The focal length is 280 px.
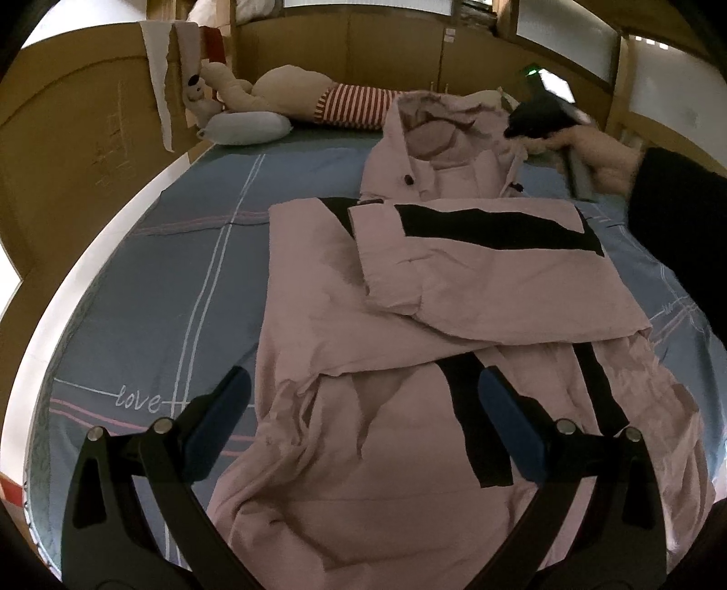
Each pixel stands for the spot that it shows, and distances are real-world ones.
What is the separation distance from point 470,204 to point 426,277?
117mm

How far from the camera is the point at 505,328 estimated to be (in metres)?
0.217

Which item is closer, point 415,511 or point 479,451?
point 415,511

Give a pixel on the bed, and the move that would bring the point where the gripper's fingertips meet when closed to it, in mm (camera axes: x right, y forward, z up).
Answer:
[159, 281], offset (-278, 178, 44)

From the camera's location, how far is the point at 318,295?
23.0cm

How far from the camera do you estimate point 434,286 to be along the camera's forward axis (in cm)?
21.1

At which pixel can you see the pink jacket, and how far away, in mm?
(409, 363), 203 mm

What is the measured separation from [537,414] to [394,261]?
0.527 ft

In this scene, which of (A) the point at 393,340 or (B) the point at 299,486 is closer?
(B) the point at 299,486

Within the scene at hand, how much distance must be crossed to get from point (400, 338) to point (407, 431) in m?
0.070

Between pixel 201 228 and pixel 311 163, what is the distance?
29.0 cm

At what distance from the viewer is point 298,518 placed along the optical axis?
11.0 cm

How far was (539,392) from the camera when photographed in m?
0.198

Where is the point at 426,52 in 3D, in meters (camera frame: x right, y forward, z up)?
(0.247, 0.786, 0.924)

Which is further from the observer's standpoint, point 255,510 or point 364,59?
point 364,59

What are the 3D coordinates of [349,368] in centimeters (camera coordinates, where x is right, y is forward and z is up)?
(-1.0, 18.5, -5.4)

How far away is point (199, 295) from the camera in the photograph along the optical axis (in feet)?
0.966

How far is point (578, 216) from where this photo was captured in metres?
0.301

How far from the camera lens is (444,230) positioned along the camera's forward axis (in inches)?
9.45
